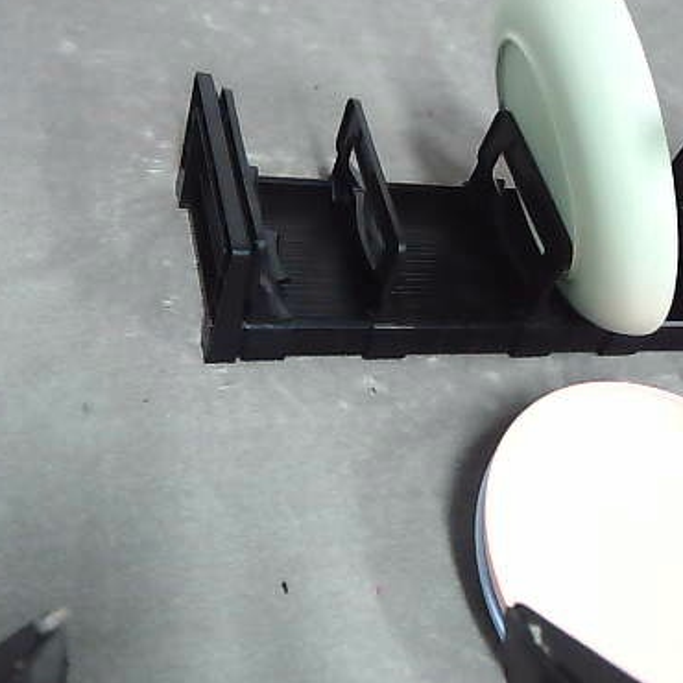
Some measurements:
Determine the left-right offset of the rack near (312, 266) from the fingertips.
Right 1.3 centimetres.
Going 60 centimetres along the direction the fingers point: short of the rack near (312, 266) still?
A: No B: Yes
A
